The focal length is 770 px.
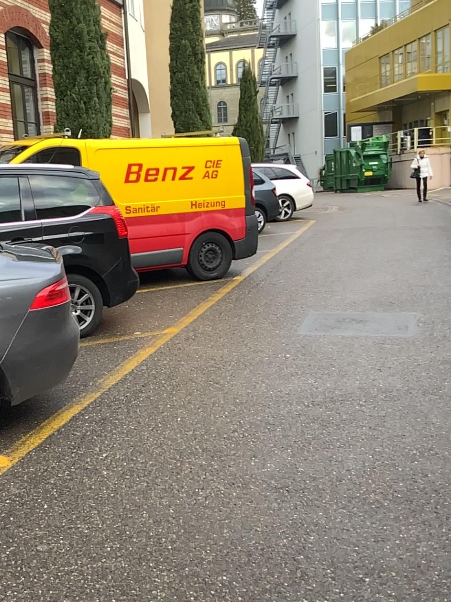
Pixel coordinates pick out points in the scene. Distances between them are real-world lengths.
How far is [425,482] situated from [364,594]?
1.05 m

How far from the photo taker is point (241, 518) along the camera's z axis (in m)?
3.37

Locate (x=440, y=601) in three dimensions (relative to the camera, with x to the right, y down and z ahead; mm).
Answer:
(746, 1046, 2709)

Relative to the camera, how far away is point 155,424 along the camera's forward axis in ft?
14.9

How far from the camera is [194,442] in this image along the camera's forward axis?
4.28m

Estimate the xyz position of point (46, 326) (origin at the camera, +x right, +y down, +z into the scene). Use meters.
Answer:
(-1.04, 0.15, 4.44)

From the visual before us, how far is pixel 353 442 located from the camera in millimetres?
4236

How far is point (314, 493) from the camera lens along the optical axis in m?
3.61

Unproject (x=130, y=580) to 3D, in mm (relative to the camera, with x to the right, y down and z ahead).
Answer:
(-361, 1051, 2870)

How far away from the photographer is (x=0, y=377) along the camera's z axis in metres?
4.33

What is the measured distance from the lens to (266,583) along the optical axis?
2.84 meters

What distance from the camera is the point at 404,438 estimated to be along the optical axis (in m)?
4.24

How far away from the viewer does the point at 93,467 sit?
12.9ft
